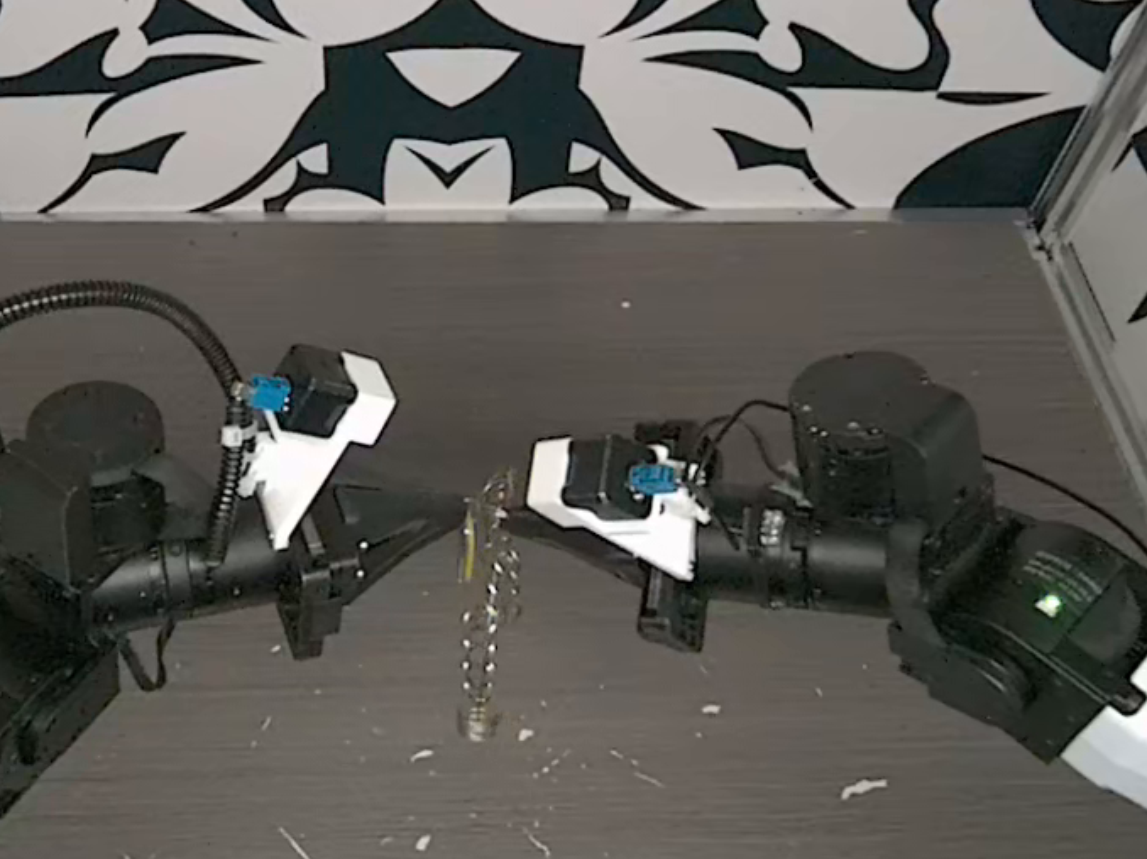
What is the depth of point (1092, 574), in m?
0.506
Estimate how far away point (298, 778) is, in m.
0.894
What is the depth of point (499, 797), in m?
0.886
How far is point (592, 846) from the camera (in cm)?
86.4
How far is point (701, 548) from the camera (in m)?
0.581
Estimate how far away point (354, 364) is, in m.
0.578
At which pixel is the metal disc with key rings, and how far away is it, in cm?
(489, 596), 65.0 cm
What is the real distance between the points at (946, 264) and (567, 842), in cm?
69.4
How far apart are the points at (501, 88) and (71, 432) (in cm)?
71.4
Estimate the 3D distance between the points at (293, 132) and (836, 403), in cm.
76.6
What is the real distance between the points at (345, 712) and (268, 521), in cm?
37.4
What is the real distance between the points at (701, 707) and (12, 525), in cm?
57.5
